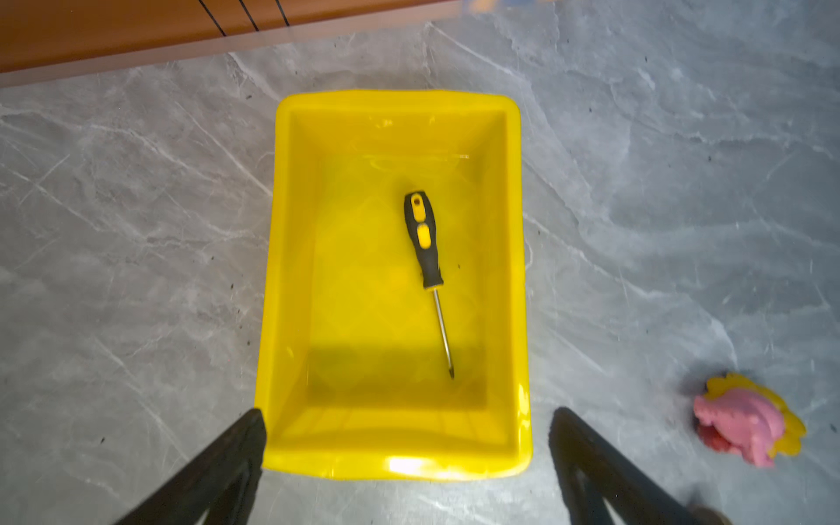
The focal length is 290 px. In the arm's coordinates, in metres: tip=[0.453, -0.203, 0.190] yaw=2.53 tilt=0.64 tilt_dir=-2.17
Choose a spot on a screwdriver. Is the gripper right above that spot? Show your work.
Screwdriver: pixel (418, 206)
Where the gripper would land: (411, 355)
Offset right in the picture ~ 0.007 m
Offset up in the picture ~ 0.119 m
Picture right, in the arm's axes = (cos(yaw), sin(yaw)) = (cos(2.53), sin(2.53)) = (-0.819, 0.574)
Picture up, in the arm's axes = (-sin(yaw), cos(yaw)) = (-0.574, -0.819)
Move = offset right * picture right + offset up * picture up = 0.007 * (-0.819, 0.574) + 0.119 * (-0.574, -0.819) = (-0.074, -0.093) m
Target = tip + move = (0.453, -0.203) + (-0.074, -0.093) = (0.379, -0.296) m
Length of the move = sqrt((-0.074)**2 + (-0.093)**2) = 0.119 m
Lined up (within 0.02 m)? 0.119 >= 0.02, so no
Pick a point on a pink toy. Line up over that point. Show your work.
Pink toy: pixel (745, 418)
Where the gripper would land: (411, 355)
Offset right in the picture ~ 0.248 m
Offset up in the picture ~ -0.039 m
Picture right, in the arm's axes = (cos(yaw), sin(yaw)) = (cos(2.53), sin(2.53)) = (-0.819, 0.574)
Picture up, in the arm's axes = (-sin(yaw), cos(yaw)) = (-0.574, -0.819)
Move = offset right * picture right + offset up * picture up = 0.248 * (-0.819, 0.574) + (-0.039) * (-0.574, -0.819) = (-0.181, 0.174) m
Target = tip + move = (0.453, -0.203) + (-0.181, 0.174) = (0.272, -0.029) m
Length of the move = sqrt((-0.181)**2 + 0.174**2) = 0.251 m
Lined up before the move (within 0.02 m)? 0.251 >= 0.02, so no
